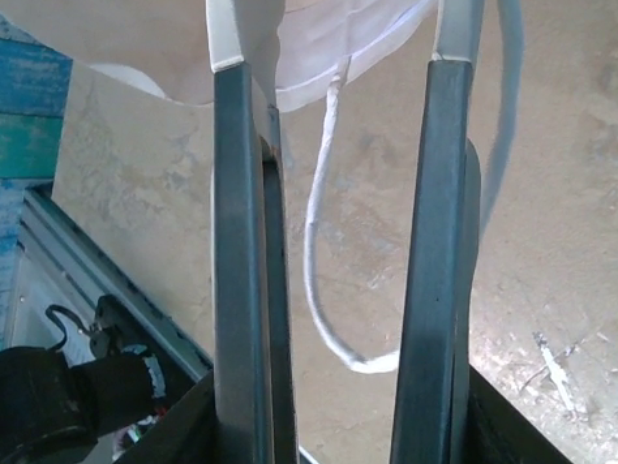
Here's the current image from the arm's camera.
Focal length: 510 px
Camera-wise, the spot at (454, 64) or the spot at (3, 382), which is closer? spot at (454, 64)
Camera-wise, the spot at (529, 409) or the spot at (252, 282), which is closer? spot at (252, 282)
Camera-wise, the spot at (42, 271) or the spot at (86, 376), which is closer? spot at (86, 376)
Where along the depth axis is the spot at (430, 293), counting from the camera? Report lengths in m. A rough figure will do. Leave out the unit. 0.08
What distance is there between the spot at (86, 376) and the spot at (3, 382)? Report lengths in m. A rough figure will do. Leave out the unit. 0.06
